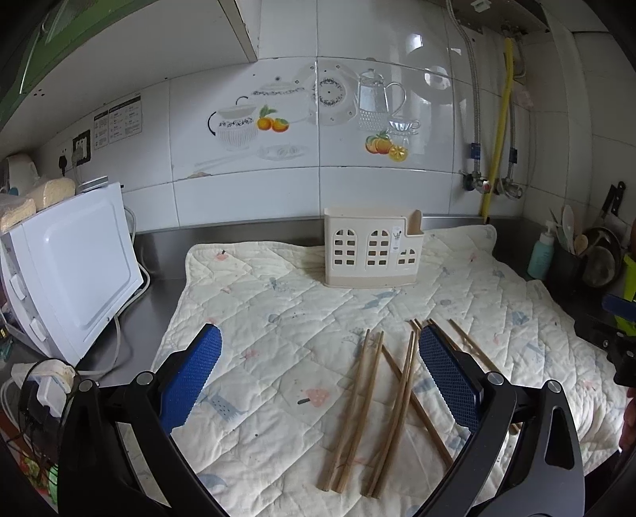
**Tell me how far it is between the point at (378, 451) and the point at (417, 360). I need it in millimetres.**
144 mm

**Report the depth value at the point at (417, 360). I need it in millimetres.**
294 mm

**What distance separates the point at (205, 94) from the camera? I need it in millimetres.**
391 mm

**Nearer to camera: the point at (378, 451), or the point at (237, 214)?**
the point at (378, 451)

